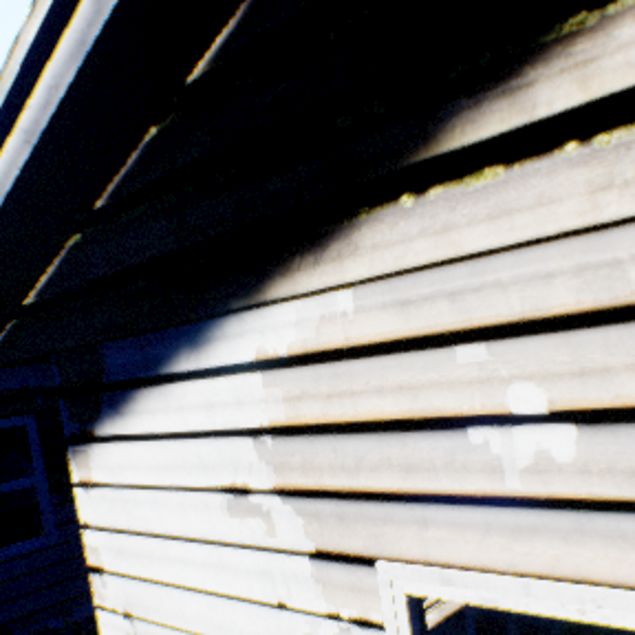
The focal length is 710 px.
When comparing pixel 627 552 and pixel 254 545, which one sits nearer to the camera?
pixel 627 552

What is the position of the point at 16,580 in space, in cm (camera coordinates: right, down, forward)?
(-354, 313, 808)

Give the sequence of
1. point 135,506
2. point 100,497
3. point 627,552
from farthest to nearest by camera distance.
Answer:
point 100,497
point 135,506
point 627,552

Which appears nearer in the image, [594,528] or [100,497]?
[594,528]

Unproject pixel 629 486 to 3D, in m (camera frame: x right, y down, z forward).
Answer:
(0.80, 0.44, 1.74)

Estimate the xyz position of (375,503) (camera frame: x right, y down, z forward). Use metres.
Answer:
(0.20, 0.64, 2.32)

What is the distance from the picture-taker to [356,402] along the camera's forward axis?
2353 mm

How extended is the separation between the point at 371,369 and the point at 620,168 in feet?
3.11

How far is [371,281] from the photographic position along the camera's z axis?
228cm

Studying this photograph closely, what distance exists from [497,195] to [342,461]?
103cm

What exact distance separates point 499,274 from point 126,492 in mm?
2260

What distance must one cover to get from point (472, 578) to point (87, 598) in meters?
7.91

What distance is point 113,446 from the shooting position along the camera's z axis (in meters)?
3.45

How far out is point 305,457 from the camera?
254cm

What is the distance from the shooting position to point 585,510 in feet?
5.96

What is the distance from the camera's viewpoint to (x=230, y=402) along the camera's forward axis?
2807 mm

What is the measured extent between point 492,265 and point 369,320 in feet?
1.56

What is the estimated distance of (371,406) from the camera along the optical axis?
2307 mm

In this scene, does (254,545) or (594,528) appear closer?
(594,528)

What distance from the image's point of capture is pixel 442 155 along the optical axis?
6.82 feet

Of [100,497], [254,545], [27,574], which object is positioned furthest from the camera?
[27,574]

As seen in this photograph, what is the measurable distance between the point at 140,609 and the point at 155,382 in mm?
1217

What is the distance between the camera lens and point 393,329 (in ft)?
7.31
